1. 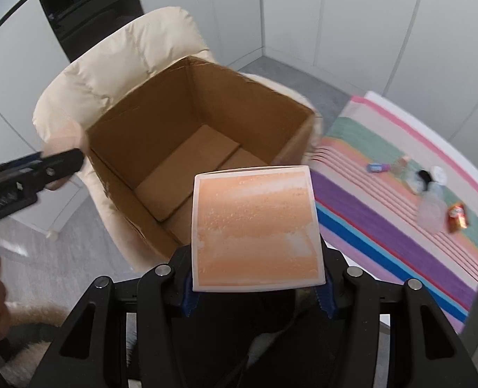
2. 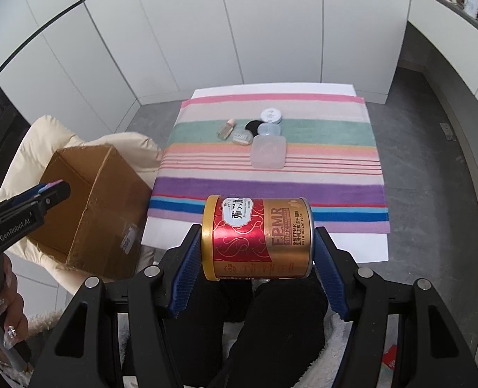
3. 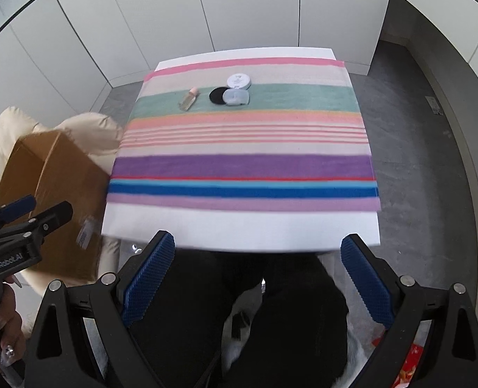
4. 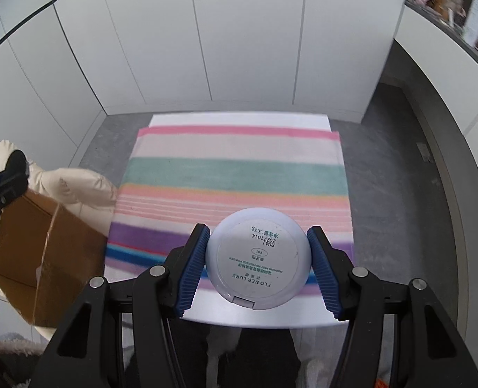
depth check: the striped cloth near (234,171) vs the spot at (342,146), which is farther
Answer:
The spot at (342,146).
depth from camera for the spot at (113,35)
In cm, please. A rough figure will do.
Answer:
77 cm.
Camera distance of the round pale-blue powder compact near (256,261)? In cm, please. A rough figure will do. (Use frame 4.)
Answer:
11 cm.
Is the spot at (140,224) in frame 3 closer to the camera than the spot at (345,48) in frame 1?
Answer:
Yes.
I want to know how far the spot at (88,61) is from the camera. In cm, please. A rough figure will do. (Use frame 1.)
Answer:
36 cm.
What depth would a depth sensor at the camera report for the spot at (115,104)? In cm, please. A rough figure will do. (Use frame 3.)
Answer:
122 cm.
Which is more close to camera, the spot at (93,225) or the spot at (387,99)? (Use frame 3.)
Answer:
The spot at (93,225).
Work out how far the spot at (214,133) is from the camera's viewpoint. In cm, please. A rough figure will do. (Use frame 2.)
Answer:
57 cm.
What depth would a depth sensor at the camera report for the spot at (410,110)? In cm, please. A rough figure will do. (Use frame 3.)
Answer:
86 cm.
